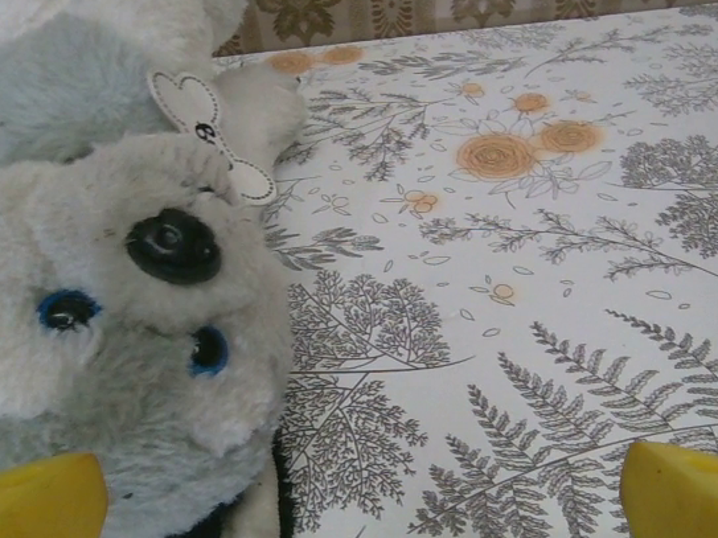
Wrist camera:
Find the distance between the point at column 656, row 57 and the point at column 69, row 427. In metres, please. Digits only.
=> 0.367
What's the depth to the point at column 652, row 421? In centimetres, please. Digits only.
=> 16.7
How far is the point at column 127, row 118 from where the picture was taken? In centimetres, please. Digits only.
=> 16.2
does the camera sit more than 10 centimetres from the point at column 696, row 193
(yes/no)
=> yes
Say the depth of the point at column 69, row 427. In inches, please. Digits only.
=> 4.3
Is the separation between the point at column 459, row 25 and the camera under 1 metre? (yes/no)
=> yes
